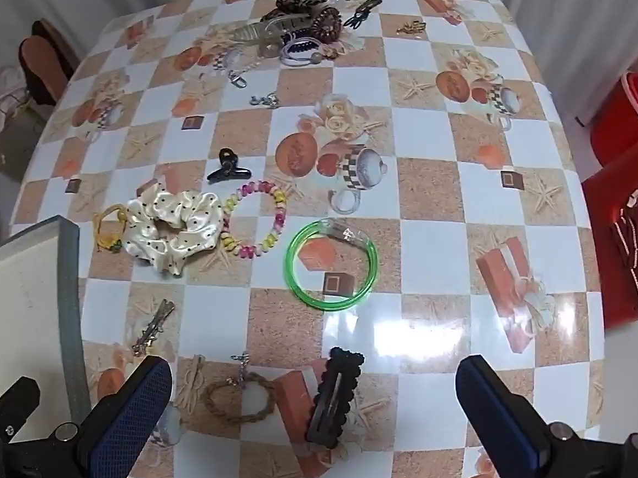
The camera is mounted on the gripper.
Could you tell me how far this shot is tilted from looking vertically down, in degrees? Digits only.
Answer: 20
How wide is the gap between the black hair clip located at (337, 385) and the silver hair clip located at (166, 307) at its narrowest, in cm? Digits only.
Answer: 14.7
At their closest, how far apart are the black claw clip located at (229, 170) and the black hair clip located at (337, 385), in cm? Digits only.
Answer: 17.5
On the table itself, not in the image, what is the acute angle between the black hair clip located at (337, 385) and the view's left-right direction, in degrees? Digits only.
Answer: 73
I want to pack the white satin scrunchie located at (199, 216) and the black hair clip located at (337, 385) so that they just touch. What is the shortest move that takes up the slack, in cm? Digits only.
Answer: 13.4
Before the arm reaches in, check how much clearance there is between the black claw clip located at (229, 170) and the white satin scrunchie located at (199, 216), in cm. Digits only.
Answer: 1.8
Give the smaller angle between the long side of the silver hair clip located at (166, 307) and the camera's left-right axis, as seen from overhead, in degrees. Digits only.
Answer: 54
